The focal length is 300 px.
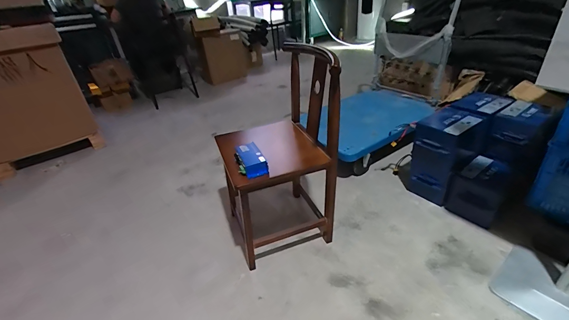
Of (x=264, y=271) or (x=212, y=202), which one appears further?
(x=212, y=202)

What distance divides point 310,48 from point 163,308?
3.491 feet

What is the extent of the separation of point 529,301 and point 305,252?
0.750m

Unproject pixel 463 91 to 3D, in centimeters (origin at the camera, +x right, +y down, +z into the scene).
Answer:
(104.9, -40.2, 174.6)

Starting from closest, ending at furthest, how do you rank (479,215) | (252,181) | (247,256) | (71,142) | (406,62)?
(252,181), (247,256), (479,215), (71,142), (406,62)

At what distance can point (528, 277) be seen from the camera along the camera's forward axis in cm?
99.7

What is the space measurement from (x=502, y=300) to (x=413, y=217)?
0.455 meters

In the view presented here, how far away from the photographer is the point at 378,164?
1730 mm

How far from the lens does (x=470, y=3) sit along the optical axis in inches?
73.54

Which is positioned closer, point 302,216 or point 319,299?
point 319,299

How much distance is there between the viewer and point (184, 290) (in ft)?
3.724

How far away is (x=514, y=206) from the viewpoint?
1.196 metres

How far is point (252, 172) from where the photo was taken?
3.256 ft

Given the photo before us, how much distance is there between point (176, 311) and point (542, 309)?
118.5 cm

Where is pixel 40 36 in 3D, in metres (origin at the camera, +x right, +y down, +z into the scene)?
(-1.310, -0.667, 1.605)

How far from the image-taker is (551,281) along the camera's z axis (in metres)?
0.966

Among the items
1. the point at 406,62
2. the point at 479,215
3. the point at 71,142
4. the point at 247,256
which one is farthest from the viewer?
the point at 406,62

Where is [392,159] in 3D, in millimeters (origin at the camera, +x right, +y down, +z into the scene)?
(637, -2, 1756)

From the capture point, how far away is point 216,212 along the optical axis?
138.6cm

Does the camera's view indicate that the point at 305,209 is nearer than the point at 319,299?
No

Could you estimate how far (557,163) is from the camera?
1.019 metres

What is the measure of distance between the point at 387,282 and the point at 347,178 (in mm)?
675

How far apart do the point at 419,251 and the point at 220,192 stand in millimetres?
1009
